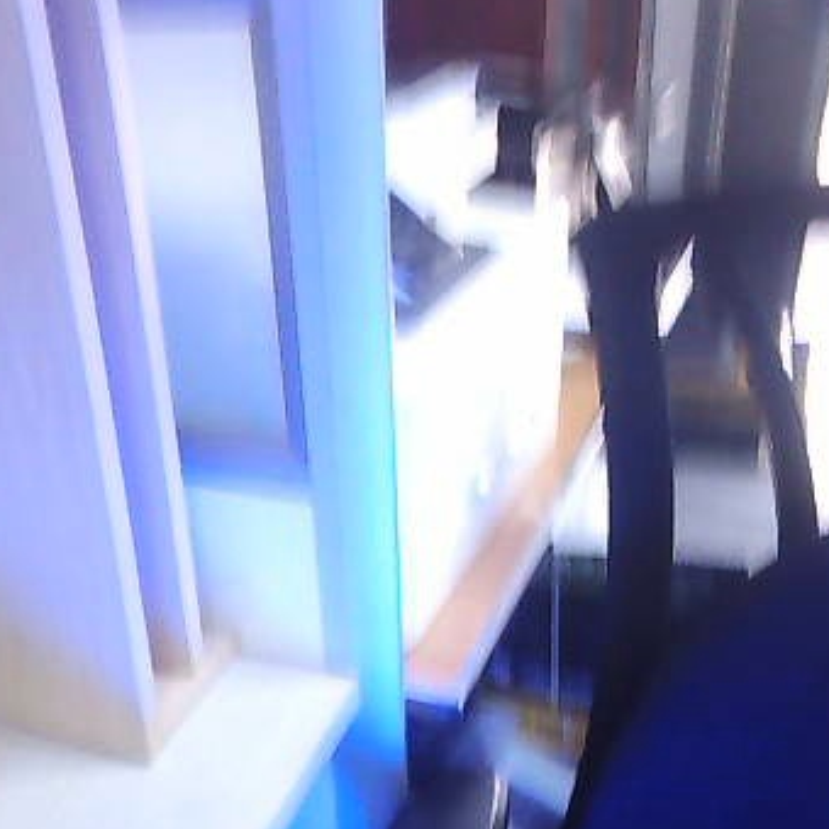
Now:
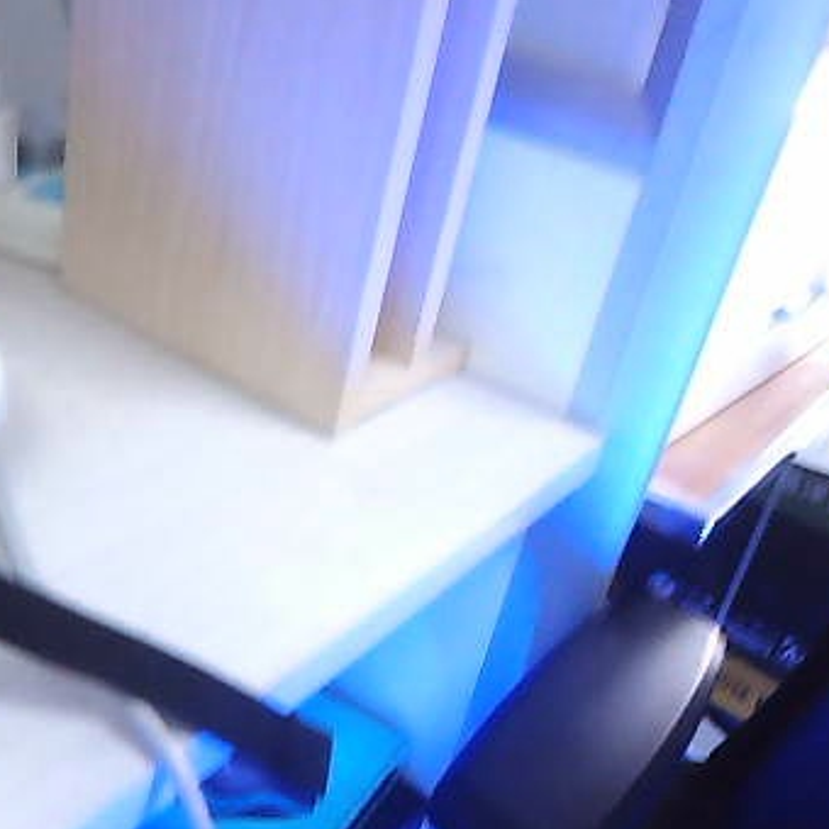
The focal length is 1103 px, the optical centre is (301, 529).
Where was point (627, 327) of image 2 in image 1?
[342, 598]
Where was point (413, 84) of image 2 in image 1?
[116, 523]
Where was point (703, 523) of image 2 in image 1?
[458, 699]
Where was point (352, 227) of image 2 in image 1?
[109, 620]
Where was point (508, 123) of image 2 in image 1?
[203, 476]
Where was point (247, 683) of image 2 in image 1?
out of view
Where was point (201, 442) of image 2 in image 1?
[48, 809]
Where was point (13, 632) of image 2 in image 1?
out of view
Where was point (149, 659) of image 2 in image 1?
out of view
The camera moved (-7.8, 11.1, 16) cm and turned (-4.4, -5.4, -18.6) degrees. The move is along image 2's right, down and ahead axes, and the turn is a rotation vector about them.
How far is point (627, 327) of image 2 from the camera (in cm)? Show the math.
In image 1: (342, 598)
Lens distortion: small
Without the rotation = (342, 598) rotated by (4.4, 5.4, 18.6) degrees = (434, 541)
Shift in y = 541 - 327 = 214 px
Pixels from centre = 541 - 529 = 12 px
Depth = (focal length * move down - pixels from centre * move ahead) / shift = (1103 * 11.1 - 12 * 16) / 214 = (12243.3 - 192) / 214 = 12051.3 / 214 = 56.3 cm
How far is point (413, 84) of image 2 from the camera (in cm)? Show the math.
In image 1: (116, 523)
Lens distortion: small
Without the rotation = (116, 523) rotated by (4.4, 5.4, 18.6) degrees = (244, 398)
Shift in y = 398 - 84 = 314 px
Pixels from centre = 398 - 529 = -131 px
Depth = (focal length * move down - pixels from centre * move ahead) / shift = (1103 * 11.1 - (-131) * 16) / 314 = (12243.3 - (-2096)) / 314 = 14339.3 / 314 = 45.7 cm
